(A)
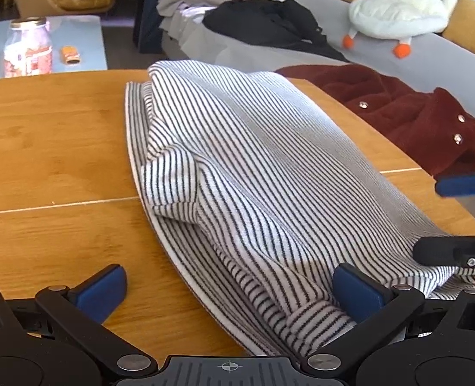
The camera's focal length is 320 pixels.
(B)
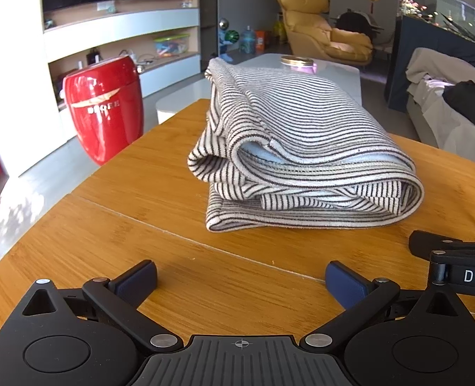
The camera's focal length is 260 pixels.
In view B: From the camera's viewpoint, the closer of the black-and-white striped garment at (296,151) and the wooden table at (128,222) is the black-and-white striped garment.
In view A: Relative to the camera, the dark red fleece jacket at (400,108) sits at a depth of 557 mm.
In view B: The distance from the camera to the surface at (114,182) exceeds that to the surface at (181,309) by 97 mm.
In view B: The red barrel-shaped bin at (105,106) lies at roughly 675 mm from the camera.
